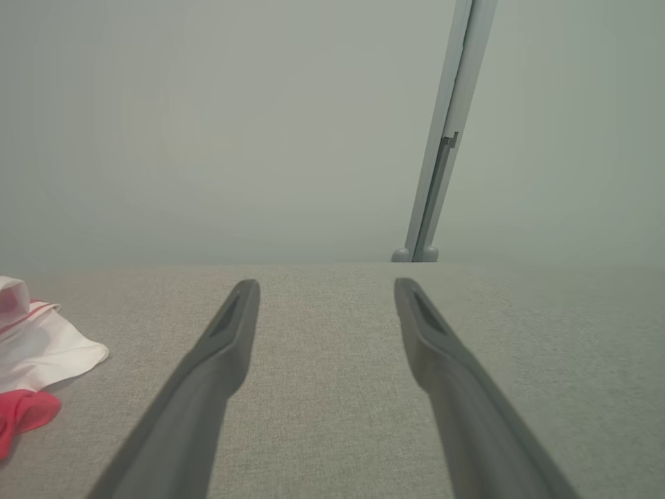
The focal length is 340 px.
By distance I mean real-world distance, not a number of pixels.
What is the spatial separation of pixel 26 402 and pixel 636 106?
1.075 metres

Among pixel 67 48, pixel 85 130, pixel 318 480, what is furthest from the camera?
pixel 85 130

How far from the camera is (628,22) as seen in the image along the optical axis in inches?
24.92

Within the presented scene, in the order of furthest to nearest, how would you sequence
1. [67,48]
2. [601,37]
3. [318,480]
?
[601,37]
[67,48]
[318,480]

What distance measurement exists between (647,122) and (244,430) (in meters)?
1.003

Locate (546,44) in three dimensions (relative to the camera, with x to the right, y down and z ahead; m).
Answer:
(0.401, -0.384, 0.635)

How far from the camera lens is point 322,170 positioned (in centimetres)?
67.1

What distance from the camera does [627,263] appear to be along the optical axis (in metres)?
0.928

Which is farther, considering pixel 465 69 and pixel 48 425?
pixel 465 69

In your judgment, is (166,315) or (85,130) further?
(85,130)

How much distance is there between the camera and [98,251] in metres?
0.655

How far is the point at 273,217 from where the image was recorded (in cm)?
69.4

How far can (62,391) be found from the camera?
0.244m

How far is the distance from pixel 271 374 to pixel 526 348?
24.5cm

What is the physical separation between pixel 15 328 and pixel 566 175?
3.180ft

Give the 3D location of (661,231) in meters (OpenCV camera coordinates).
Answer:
(0.896, -0.051, 0.891)

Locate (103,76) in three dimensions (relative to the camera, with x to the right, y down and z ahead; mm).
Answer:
(-358, -271, 535)

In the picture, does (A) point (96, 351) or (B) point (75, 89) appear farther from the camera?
(B) point (75, 89)

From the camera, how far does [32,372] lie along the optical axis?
239mm

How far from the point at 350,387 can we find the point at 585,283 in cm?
40.5

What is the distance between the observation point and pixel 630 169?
0.788m

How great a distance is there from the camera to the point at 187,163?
2.026ft

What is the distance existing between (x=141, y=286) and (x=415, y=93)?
0.556 metres
